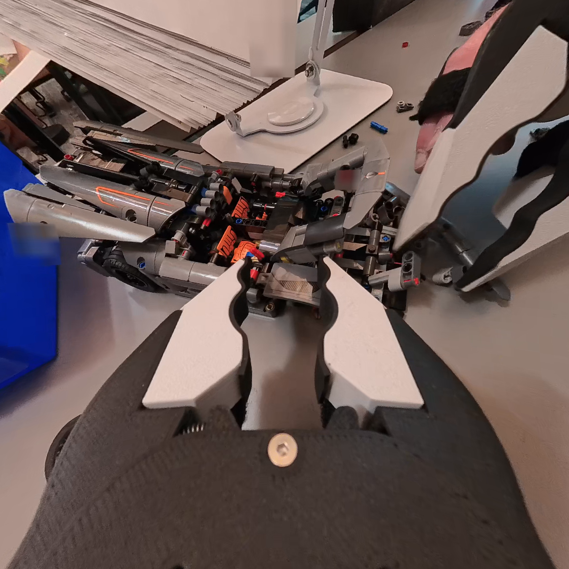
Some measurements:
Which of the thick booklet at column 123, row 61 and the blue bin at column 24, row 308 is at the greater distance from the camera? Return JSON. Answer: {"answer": "blue bin"}
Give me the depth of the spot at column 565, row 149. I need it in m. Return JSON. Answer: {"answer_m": 0.116}
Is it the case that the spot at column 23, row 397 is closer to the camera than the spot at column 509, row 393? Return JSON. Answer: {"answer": false}
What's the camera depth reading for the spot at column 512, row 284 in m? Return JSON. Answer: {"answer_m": 0.163}
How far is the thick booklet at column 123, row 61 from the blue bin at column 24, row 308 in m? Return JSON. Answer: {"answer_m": 0.203}
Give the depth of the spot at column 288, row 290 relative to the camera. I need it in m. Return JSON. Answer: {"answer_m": 0.151}
